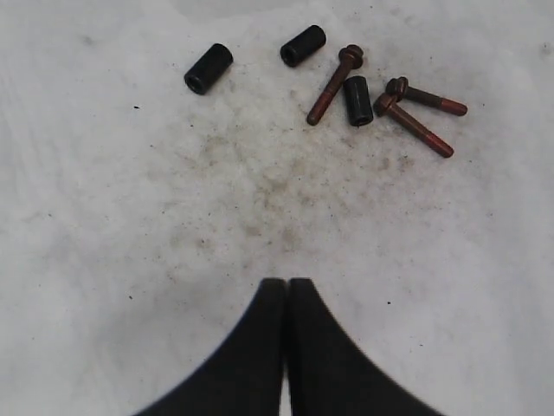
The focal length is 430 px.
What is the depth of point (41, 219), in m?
0.240
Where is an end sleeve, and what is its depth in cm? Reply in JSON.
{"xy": [209, 68], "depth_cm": 28.6}
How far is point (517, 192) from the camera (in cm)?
35.7
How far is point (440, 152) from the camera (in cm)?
34.0
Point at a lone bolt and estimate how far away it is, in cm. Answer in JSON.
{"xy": [337, 81], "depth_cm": 32.2}
